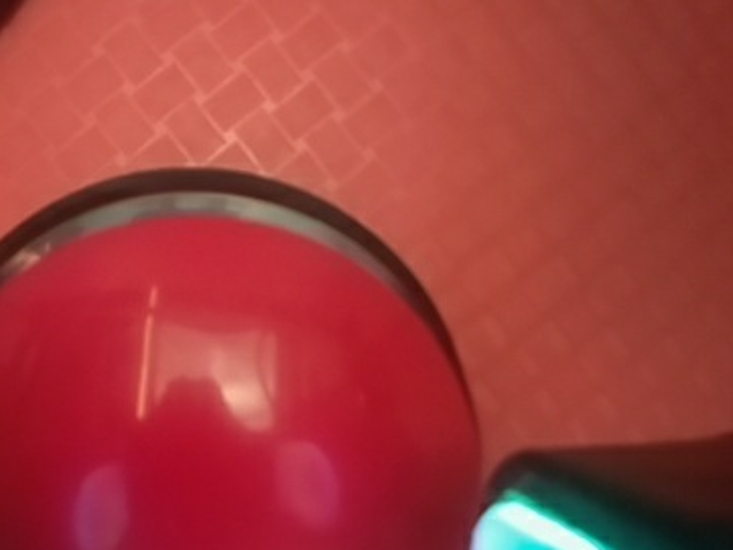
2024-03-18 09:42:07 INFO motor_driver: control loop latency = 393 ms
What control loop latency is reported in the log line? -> 393 ms
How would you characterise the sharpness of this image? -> Soft and somewhat blurry
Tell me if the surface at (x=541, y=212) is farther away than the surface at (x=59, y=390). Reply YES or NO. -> YES.
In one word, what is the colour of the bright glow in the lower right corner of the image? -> Teal
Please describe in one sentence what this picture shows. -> The picture shows a close view of a glossy red dome with a silvery and dark rim, set against a reddish surface with a woven pattern, with a dark object bearing a bright teal glow at the lower right.
